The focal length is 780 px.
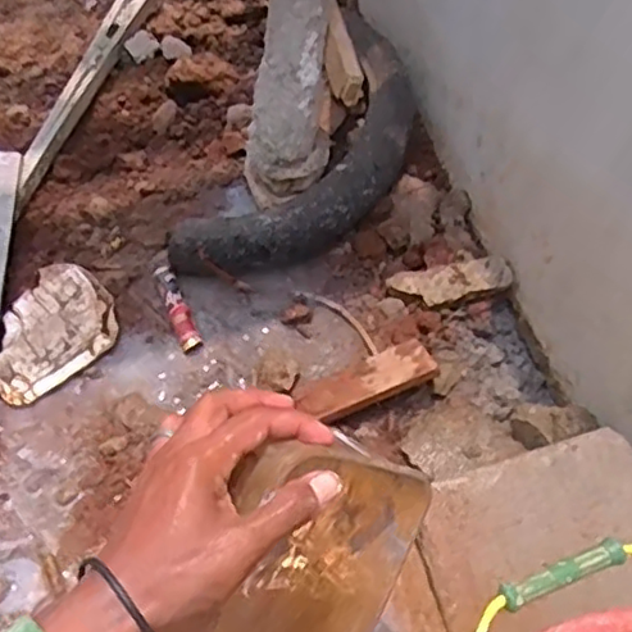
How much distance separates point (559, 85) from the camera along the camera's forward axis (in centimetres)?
71.2

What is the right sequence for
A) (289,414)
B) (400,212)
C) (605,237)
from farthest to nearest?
(400,212)
(605,237)
(289,414)

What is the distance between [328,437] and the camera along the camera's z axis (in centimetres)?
41.7

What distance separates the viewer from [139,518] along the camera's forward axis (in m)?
0.370

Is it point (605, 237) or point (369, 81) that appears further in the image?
point (369, 81)

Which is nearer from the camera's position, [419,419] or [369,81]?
[419,419]

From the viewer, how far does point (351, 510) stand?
1.606 feet

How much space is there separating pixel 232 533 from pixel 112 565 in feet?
0.185

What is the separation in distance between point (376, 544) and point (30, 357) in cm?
48.2

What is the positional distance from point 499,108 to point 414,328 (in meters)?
0.248

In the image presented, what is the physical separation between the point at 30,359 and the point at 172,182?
300 mm

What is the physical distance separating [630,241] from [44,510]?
58.3 cm

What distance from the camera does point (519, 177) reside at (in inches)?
31.62

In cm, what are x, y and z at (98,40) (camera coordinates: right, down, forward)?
(-29.8, -37.7, 107.5)

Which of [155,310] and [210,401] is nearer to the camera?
[210,401]

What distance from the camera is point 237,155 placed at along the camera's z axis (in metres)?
1.013

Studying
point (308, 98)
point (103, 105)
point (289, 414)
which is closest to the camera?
point (289, 414)

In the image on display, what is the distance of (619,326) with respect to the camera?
70.7cm

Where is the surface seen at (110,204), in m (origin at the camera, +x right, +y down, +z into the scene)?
(-0.255, -0.138, 0.970)

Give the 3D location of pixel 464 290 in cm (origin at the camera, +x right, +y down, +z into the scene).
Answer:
(16.3, -2.8, 85.0)

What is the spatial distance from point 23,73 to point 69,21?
5.25 inches

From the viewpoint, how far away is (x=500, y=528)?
63.0 cm

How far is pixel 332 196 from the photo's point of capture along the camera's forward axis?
34.74 inches
